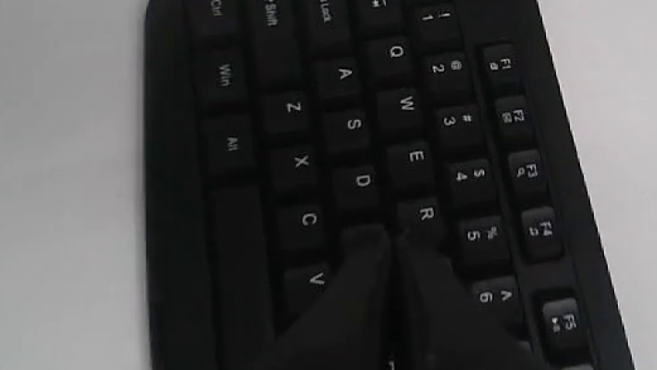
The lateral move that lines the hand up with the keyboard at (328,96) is 2 centimetres left.
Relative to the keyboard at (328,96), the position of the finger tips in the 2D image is lower.
